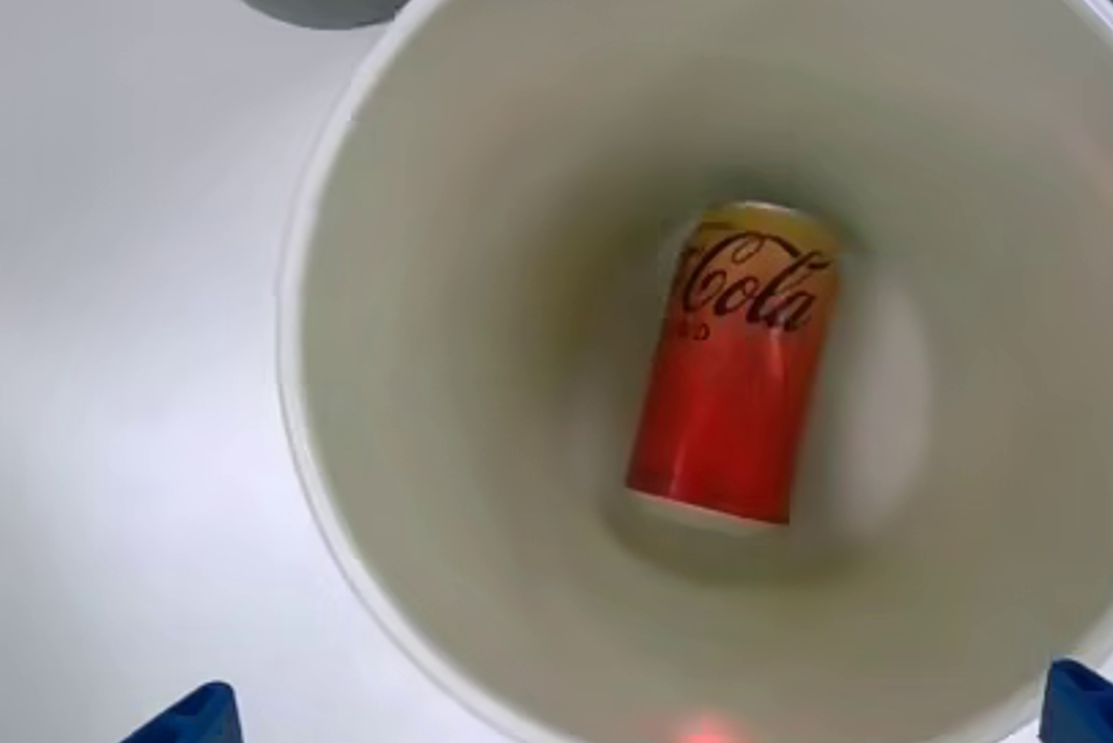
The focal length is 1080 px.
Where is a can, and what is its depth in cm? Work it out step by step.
Pixel: (738, 360)
Edges: (704, 510), (774, 203)
Size in the image = √((774 - 704)² + (510 - 203)²) = 315 px
Actual size ≈ 11.8 cm
Depth = focal length × actual size / size in the image = 1080 × 11.8 / 315 = 40.5 cm
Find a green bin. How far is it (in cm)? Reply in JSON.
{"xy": [492, 549], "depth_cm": 31.3}
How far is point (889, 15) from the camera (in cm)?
28.2
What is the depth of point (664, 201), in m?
0.42
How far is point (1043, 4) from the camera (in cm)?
24.4
